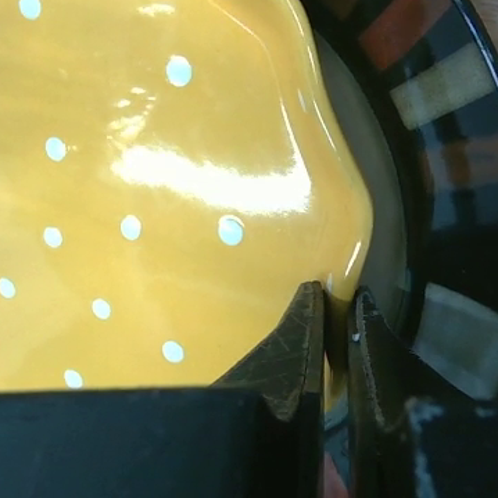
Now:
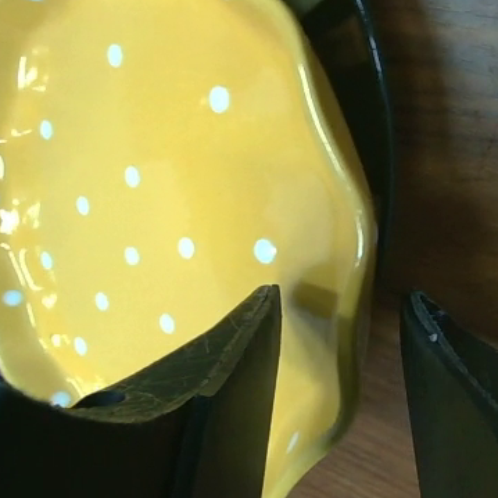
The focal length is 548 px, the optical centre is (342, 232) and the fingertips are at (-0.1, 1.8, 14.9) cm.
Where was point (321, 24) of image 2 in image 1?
[450, 133]
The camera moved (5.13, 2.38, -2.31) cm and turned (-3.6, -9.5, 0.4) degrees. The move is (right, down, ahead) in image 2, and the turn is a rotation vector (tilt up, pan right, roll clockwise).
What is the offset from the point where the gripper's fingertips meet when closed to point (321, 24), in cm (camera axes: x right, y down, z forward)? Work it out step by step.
In image 1: (450, 133)
Lens distortion: small
Without the rotation = (450, 133) rotated by (3.6, 9.5, -0.4) degrees = (550, 90)
Shift in x = 550 - 321 = 229 px
Pixels from centre = 550 - 342 = 208 px
Depth = (focal length * move right - pixels from centre * move ahead) / shift = (548 * 5.13 - 208 * (-2.31)) / 229 = (2811.24 - (-480.48)) / 229 = 3291.72 / 229 = 14.4 cm
Right of the camera = (x - centre x) * depth / focal length = (321 - 342) * 14.4 / 548 = -0.6 cm
Down from the camera = (y - centre y) * depth / focal length = (24 - 232) * 14.4 / 548 = -5.5 cm
Offset = (right, down, depth) - fingertips = (-0.6, -5.5, 14.4) - (-0.1, 1.8, 14.9) = (-0.5, -7.3, -0.5) cm
Between the fingers? no
